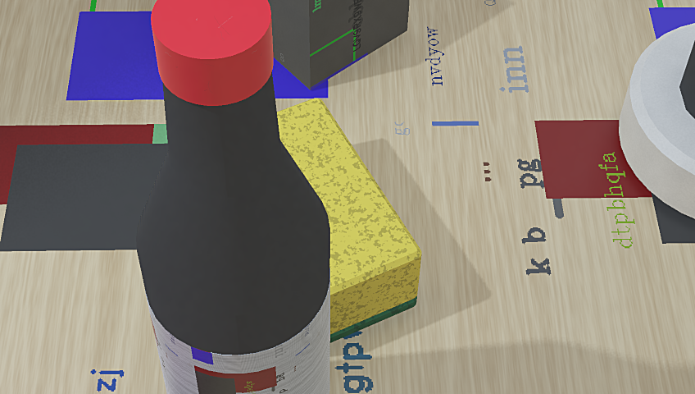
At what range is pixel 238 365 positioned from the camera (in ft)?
1.276

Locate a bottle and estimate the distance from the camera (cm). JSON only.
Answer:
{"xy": [231, 216], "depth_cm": 34.7}

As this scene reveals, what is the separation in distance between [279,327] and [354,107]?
0.237 metres

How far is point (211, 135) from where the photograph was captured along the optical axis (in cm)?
32.4

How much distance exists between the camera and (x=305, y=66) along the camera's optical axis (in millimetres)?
595

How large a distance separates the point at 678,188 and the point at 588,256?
1.97 inches

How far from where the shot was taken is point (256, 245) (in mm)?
354

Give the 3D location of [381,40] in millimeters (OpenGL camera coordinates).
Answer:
(17, 78, -620)

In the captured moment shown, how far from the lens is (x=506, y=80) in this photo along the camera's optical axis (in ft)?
2.005

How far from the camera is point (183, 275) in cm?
36.1

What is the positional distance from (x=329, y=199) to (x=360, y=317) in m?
0.051

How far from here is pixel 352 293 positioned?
496 mm

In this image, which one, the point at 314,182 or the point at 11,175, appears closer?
the point at 314,182

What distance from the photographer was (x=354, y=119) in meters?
0.595

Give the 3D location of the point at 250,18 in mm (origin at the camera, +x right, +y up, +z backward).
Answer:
(-24, 45, -309)

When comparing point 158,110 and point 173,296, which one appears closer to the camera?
point 173,296

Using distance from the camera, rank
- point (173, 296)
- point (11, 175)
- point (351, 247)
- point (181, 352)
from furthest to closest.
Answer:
point (11, 175) → point (351, 247) → point (181, 352) → point (173, 296)

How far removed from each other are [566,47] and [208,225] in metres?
0.326
